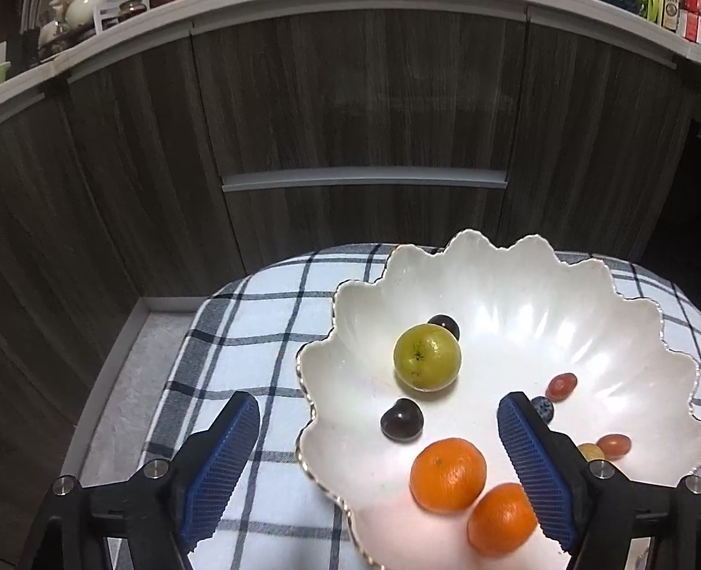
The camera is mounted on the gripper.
A string stretched from pixel (87, 382) to pixel (340, 216) would measure 746 millimeters.
Pixel (87, 382) lies at roughly 711 millimeters from the camera.
From where the picture was taken, pixel (585, 115) is about 533 millimeters away.
Of pixel (340, 216) and pixel (362, 25), the one in front from the camera's view is pixel (362, 25).
